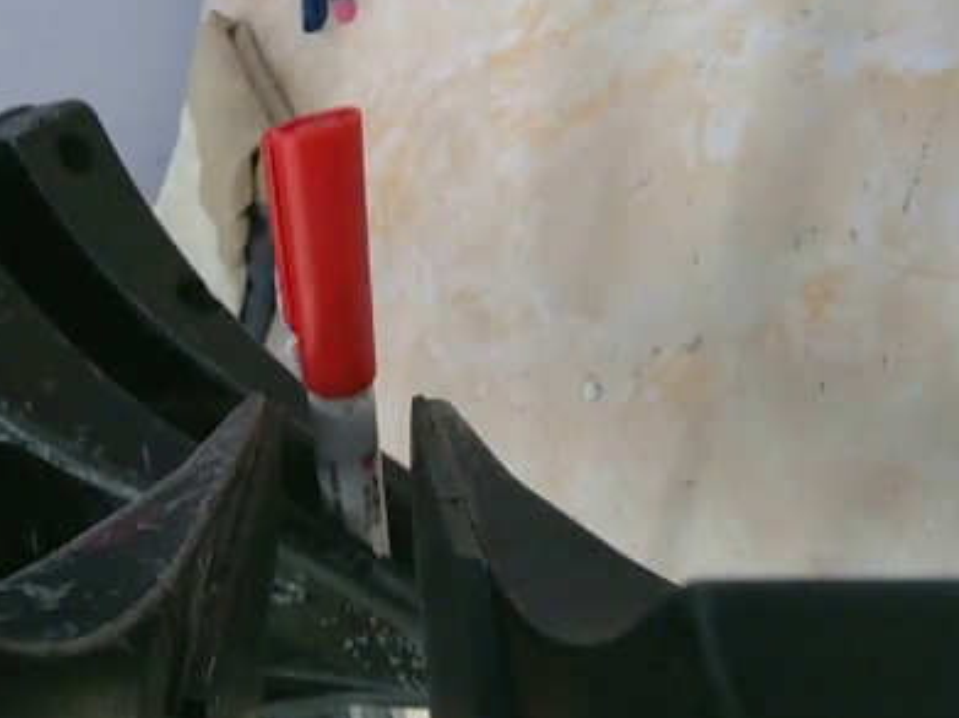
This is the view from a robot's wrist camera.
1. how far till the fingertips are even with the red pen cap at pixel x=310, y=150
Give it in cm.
Around 0.9 cm to go.
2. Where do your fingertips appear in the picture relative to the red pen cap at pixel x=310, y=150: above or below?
The fingertips appear below the red pen cap at pixel x=310, y=150 in the picture.
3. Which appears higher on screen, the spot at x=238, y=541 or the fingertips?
The fingertips are higher in the image.
